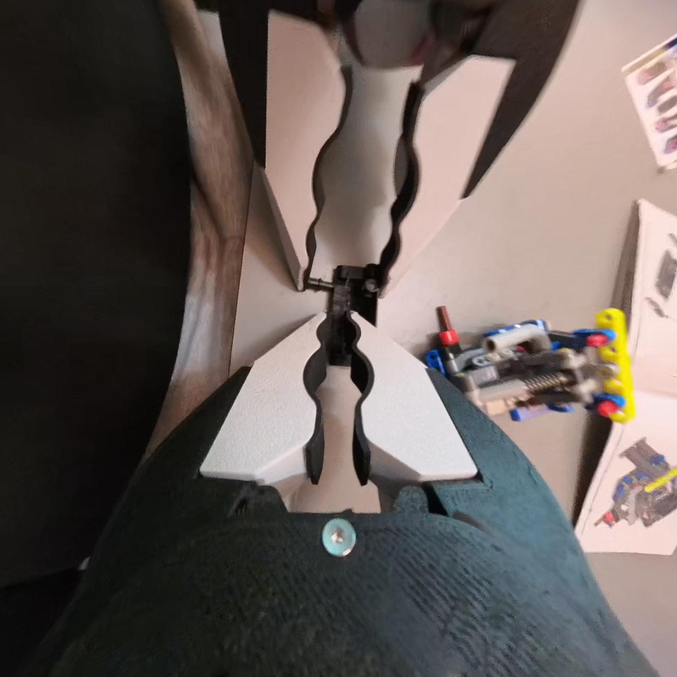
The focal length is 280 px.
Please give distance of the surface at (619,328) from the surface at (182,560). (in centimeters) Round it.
My estimate is 18 centimeters.

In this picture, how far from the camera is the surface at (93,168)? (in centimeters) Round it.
The depth is 11 centimeters.

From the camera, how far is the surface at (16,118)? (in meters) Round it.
Roughly 0.09 meters from the viewpoint.

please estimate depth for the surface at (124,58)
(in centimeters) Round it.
About 12 centimeters from the camera.

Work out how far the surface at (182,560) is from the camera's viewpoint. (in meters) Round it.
Close to 0.05 meters.

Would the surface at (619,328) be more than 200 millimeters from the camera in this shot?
nope

